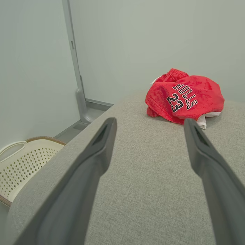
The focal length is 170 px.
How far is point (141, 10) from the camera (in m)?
0.768
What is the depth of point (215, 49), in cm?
73.5
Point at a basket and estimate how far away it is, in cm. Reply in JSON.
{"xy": [19, 165], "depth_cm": 63.4}
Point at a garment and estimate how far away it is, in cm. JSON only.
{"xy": [185, 97], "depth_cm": 36.7}
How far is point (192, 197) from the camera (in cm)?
24.1
